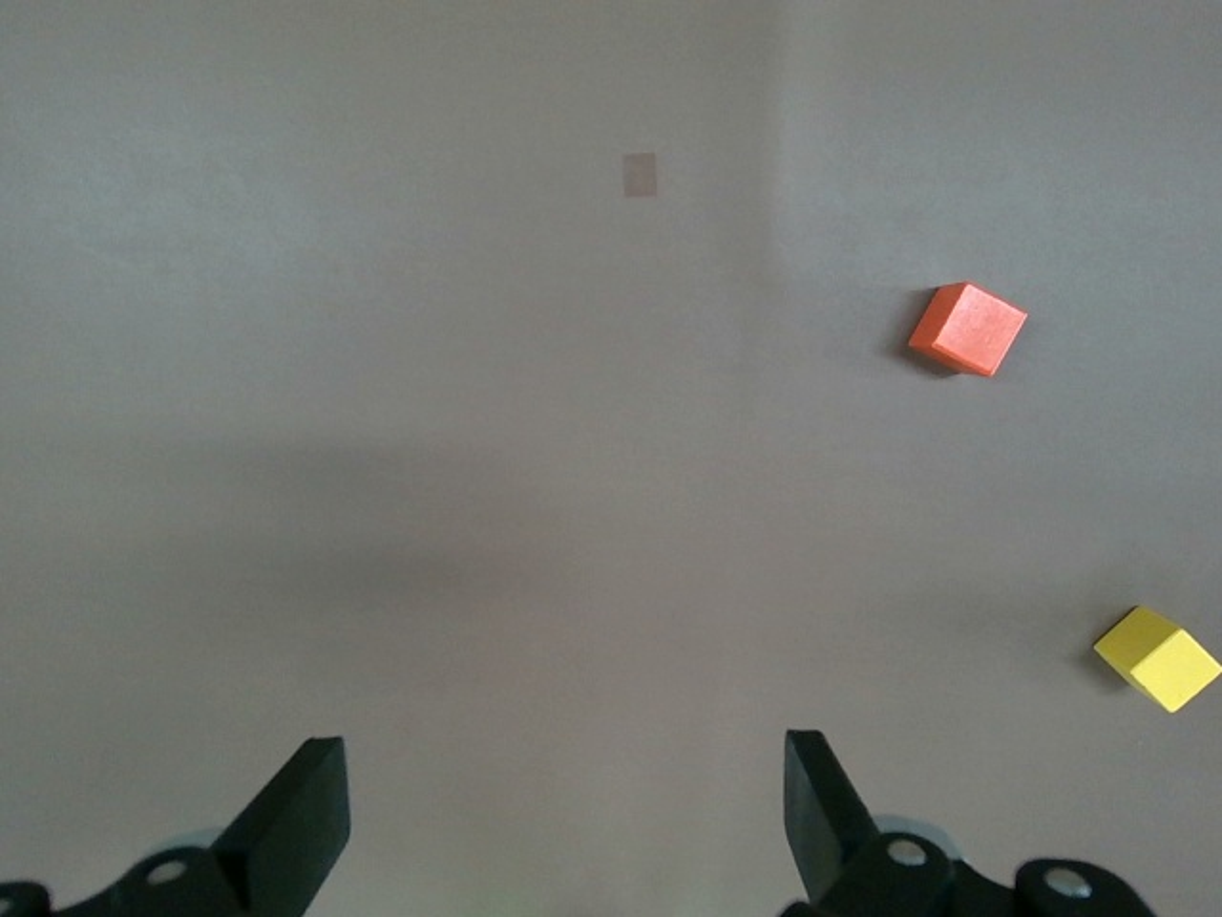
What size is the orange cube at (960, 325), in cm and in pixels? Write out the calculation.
Physical span ~ 6.1 cm
Edge pixels: (929, 308), (1008, 351)
Span in pixels = sqrt((1008 - 929)**2 + (351 - 308)**2) = 90 px
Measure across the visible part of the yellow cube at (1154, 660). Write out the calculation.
Physical span ~ 5.4 cm
Edge pixels: (1132, 685), (1183, 630)
Span in pixels = sqrt((1183 - 1132)**2 + (685 - 630)**2) = 75 px
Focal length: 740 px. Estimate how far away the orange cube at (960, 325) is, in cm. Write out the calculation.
Depth = focal length * physical span / span in pixels = 740 * 6.1 / 90 = 50.2 cm
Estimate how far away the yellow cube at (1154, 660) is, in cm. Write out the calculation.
Depth = focal length * physical span / span in pixels = 740 * 5.4 / 75 = 53.3 cm
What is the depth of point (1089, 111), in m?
0.520
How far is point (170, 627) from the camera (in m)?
0.606
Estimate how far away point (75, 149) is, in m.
0.540
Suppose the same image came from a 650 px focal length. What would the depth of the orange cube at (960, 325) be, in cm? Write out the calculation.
Depth = focal length * physical span / span in pixels = 650 * 6.1 / 90 = 44.1 cm
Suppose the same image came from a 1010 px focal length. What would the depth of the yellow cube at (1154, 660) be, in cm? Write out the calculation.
Depth = focal length * physical span / span in pixels = 1010 * 5.4 / 75 = 72.7 cm
